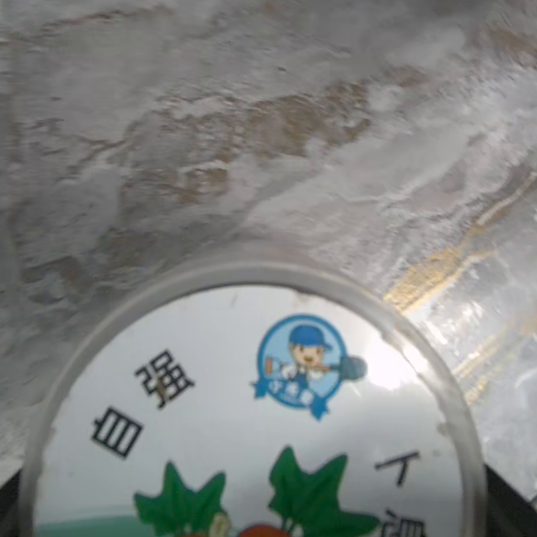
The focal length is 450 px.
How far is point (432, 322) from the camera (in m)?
0.203
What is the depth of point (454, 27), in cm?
20.8
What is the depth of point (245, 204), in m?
0.201
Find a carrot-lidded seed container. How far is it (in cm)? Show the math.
Location: (253, 487)
Edge pixels: (27, 458), (481, 458)
Span in the image = 481 − 27 = 454 px
True span ≈ 7.5 cm
Depth = focal length × true span / span in the image = 450 × 7.5 / 454 = 7.4 cm
